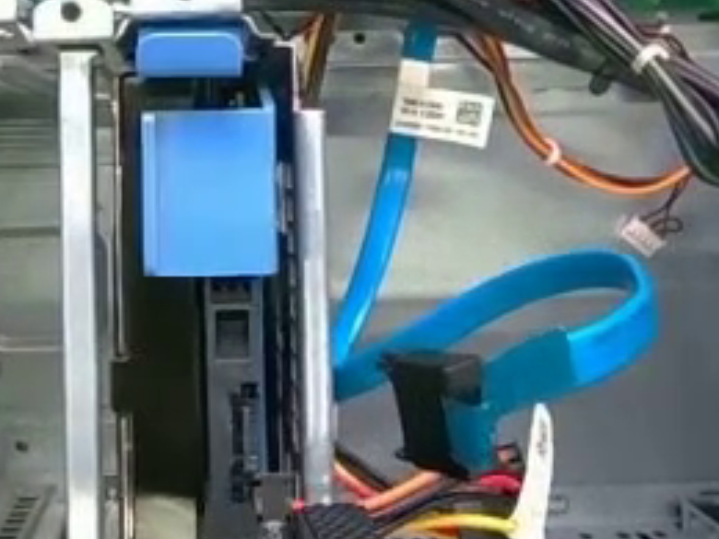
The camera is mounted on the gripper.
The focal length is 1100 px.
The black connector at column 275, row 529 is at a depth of 7.0 inches.
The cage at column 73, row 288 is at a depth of 6.8 inches.
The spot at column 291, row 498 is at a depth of 7.2 inches.
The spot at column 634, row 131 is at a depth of 13.3 inches.
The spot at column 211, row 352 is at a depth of 7.0 inches.
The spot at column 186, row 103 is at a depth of 6.8 inches.
